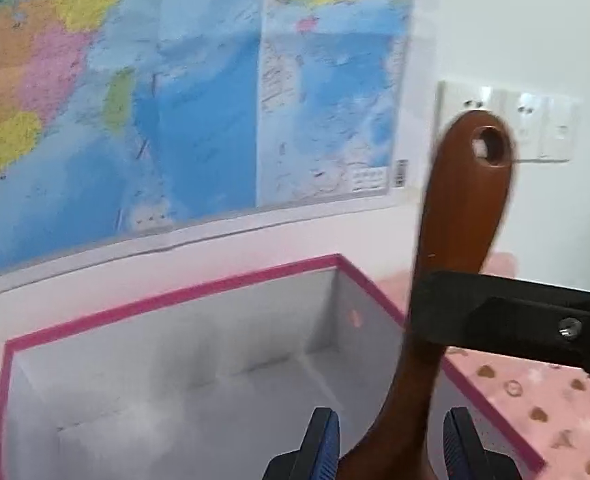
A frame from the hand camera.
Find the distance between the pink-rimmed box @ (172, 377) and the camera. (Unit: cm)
34.2
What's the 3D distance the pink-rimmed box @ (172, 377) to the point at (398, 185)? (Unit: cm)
27.7
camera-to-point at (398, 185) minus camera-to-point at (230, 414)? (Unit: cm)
6.8
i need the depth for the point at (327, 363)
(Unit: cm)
38.6
